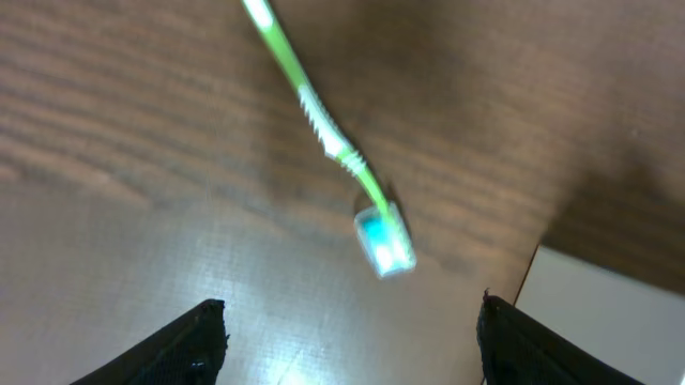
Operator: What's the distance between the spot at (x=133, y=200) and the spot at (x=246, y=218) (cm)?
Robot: ~5.7 cm
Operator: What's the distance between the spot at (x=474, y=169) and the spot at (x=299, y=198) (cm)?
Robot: ~10.0 cm
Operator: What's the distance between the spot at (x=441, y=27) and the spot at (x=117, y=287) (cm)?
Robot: ~21.9 cm
